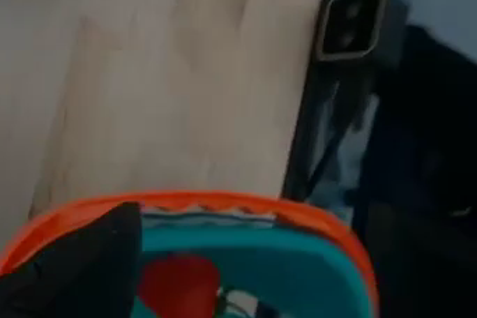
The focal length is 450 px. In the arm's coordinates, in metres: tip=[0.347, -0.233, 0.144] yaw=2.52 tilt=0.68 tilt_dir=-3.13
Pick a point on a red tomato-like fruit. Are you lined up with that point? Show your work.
Red tomato-like fruit: pixel (179, 285)
Going straight down, the gripper lands at: (150, 207)
Offset right in the image ≈ 0.045 m
Offset up in the image ≈ -0.047 m
Image right, in the arm's axes = (cos(yaw), sin(yaw)) = (cos(2.52), sin(2.52)) = (-0.813, 0.582)
Image up, in the arm's axes = (-sin(yaw), cos(yaw)) = (-0.582, -0.813)
Move = offset right × image right + offset up × image up = 0.045 × (-0.813, 0.582) + (-0.047) × (-0.582, -0.813) = (-0.009, 0.064) m
New position = tip + move = (0.347, -0.233) + (-0.009, 0.064) = (0.338, -0.169) m
Distance to move = √((-0.009)² + 0.064²) = 0.065 m
Lined up (within 0.02 m)? 0.065 ≥ 0.02, so no
